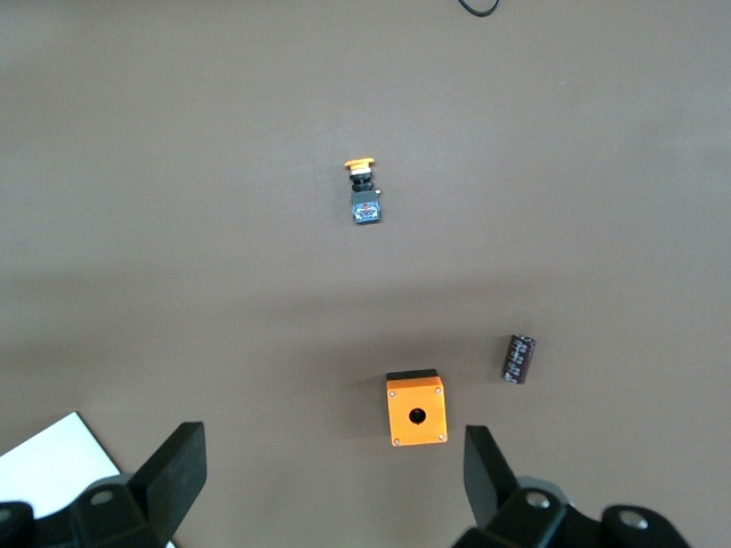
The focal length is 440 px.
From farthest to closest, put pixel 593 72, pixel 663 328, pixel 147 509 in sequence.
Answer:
pixel 663 328 → pixel 593 72 → pixel 147 509

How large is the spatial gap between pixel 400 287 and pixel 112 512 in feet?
1.70

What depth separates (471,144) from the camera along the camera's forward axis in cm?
57.8

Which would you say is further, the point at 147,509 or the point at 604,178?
the point at 604,178

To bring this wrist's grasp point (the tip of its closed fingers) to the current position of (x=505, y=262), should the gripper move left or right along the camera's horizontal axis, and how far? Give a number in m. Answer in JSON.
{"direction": "right", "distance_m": 0.196}

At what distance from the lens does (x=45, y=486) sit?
21.16 inches

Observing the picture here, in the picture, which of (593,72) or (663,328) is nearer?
(593,72)

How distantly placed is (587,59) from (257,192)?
0.46 metres

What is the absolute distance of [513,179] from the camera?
0.58 metres

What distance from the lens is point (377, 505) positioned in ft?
2.14

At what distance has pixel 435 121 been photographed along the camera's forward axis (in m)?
0.57

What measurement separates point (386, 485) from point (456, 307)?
28.4 centimetres

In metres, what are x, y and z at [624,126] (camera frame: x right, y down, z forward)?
(0.333, -0.195, 0.571)

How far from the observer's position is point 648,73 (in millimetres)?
561

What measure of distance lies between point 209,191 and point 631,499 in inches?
29.40

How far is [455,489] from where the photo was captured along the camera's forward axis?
2.116ft

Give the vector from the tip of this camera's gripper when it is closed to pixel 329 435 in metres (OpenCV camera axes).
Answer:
(-0.045, 0.171, 0.473)

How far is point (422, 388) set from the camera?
56.2cm

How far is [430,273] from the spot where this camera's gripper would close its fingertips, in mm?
453

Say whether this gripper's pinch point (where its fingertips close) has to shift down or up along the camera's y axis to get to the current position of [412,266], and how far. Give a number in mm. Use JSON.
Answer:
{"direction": "up", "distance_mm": 72}

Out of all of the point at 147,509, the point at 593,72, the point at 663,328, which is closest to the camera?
the point at 147,509

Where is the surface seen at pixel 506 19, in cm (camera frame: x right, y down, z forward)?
(17.5, -32.5, 55.6)

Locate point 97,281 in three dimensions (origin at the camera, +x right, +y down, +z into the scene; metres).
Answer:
(-0.379, 0.008, 0.614)

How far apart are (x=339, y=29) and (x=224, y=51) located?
152 mm

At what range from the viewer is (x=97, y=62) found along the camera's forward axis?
573 mm

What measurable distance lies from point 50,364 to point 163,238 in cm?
25.5
